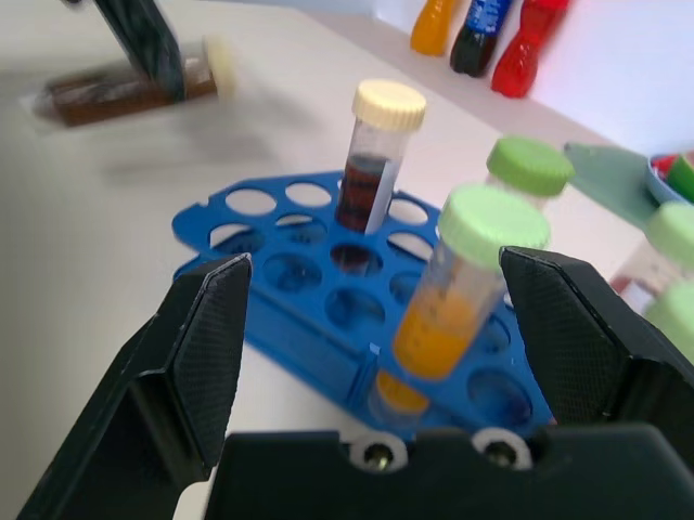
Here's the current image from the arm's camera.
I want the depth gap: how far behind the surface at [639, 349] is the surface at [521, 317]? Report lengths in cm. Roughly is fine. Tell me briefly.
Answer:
That's about 4 cm.
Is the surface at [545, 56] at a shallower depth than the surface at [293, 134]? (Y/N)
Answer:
N
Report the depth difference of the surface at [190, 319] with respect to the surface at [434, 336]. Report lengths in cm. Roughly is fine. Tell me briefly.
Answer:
Just about -9 cm.
